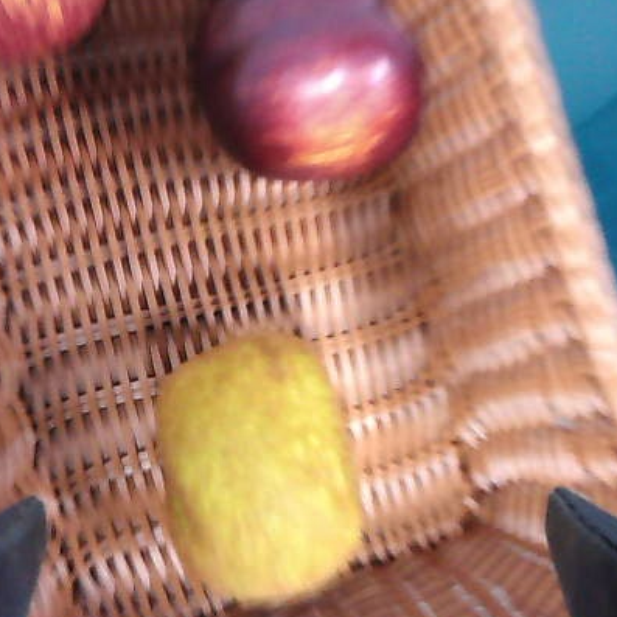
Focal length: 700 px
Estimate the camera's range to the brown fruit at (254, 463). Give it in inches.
6.8 inches
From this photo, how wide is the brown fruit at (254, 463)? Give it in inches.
1.9 inches
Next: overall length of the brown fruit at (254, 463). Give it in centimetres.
6.9 centimetres
